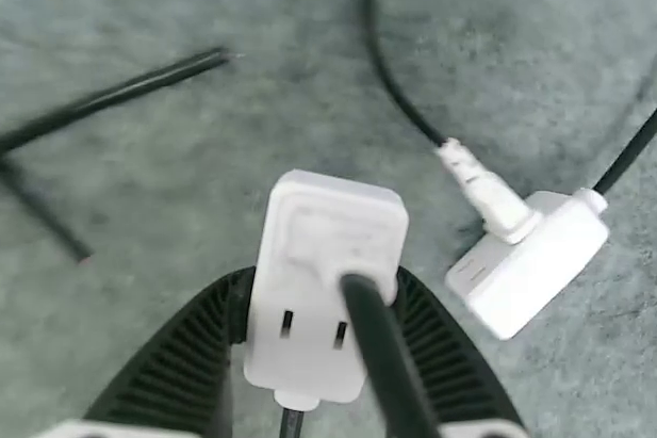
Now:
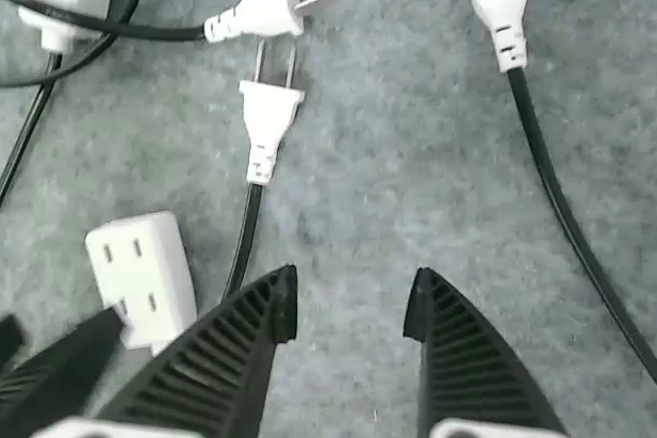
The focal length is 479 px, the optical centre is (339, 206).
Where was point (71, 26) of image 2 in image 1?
out of view
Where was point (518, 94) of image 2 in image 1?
out of view
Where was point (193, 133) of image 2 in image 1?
out of view
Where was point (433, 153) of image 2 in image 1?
out of view
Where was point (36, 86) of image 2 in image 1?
out of view
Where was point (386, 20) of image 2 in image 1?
out of view
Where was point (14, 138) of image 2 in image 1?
out of view
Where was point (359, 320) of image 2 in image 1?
out of view
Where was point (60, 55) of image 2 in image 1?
out of view
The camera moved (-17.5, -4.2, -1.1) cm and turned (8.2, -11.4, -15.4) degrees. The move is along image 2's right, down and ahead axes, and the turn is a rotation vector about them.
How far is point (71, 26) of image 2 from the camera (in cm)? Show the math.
Match in image 1: out of view, so can't triangulate
Estimated depth ≈ 18.6 cm
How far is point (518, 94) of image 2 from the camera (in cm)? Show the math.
Match in image 1: out of view, so can't triangulate
Estimated depth ≈ 17.8 cm
